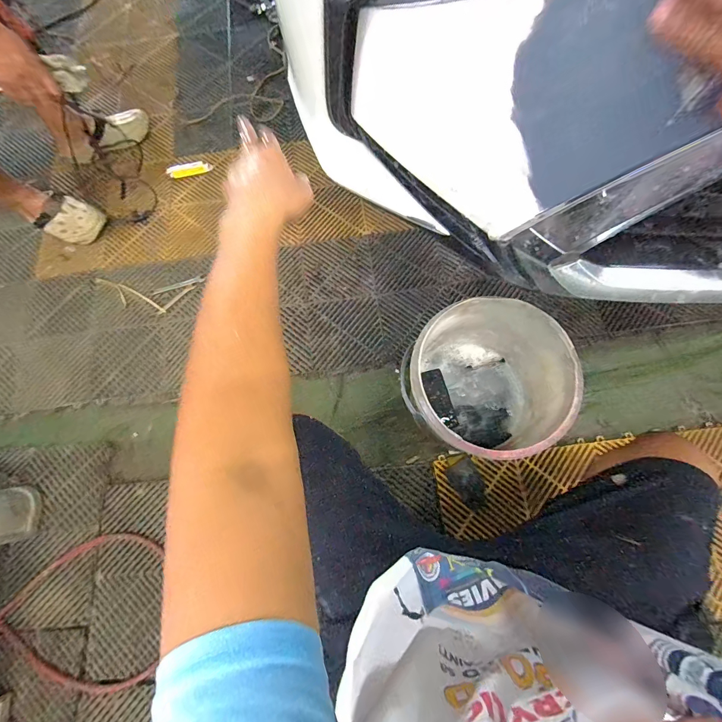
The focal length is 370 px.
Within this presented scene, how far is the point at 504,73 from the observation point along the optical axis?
379 millimetres

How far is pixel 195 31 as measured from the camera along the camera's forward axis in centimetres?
138.6

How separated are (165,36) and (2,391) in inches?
53.66

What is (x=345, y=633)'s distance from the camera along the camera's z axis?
1.627 feet

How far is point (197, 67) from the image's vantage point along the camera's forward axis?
1299mm

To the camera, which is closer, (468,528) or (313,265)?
(468,528)

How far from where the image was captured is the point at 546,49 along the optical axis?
1.135ft

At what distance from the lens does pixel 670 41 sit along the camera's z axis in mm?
285

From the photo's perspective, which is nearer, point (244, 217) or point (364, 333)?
point (244, 217)

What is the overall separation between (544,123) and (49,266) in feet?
4.20

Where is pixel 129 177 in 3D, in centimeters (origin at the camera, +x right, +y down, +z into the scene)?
(-74.6, -59.1, 119.0)

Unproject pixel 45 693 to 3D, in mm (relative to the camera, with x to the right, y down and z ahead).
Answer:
(-660, 695, 773)

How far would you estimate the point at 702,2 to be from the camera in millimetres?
265

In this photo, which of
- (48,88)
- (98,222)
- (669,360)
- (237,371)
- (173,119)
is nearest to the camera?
(237,371)

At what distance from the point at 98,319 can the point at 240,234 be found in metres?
0.91

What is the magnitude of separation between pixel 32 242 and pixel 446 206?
1.22 meters

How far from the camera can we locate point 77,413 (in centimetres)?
95.1

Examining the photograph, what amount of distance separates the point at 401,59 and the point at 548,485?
883 millimetres

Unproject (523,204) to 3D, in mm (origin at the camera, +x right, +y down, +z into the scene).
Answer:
(202, -195, 460)

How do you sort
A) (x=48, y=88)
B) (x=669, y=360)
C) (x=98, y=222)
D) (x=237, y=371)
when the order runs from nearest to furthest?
(x=237, y=371)
(x=48, y=88)
(x=669, y=360)
(x=98, y=222)

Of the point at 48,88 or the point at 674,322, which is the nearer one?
the point at 48,88

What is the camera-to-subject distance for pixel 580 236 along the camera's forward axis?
45.1 cm

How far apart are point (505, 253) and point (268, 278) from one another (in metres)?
0.37
